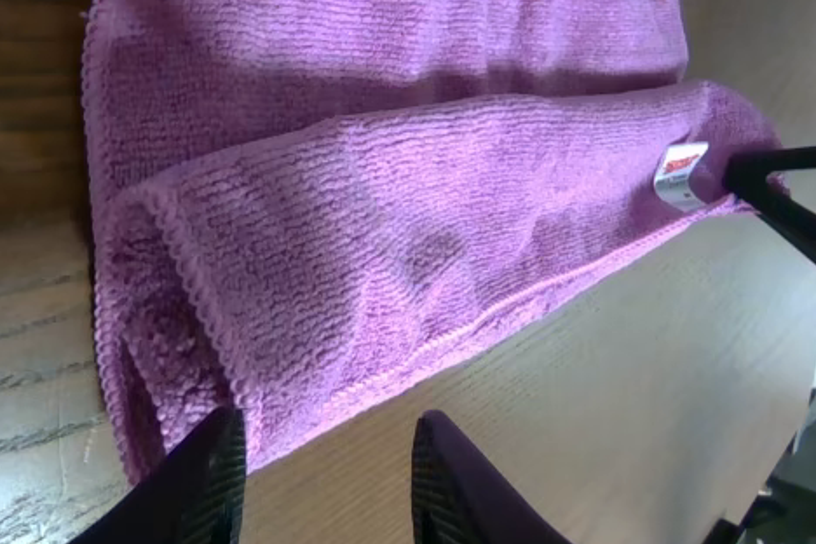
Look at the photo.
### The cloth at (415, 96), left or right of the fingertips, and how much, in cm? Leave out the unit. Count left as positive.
-2.7

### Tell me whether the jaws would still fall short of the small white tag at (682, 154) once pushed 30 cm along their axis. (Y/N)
N

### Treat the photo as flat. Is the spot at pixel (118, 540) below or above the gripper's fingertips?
below

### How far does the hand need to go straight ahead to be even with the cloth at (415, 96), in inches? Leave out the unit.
3.9

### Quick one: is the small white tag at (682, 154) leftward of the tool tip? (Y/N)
N

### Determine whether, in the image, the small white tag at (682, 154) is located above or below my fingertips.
above

